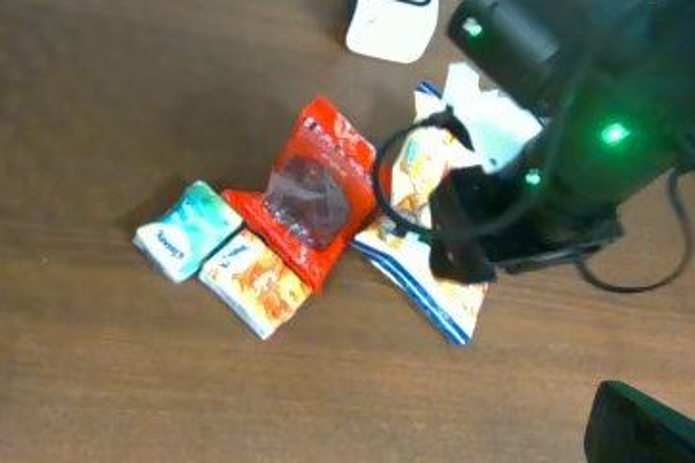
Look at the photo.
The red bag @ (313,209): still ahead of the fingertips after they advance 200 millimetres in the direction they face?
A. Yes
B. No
A
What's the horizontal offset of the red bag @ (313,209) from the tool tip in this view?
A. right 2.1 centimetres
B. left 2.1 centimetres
A
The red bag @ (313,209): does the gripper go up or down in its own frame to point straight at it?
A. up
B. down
B
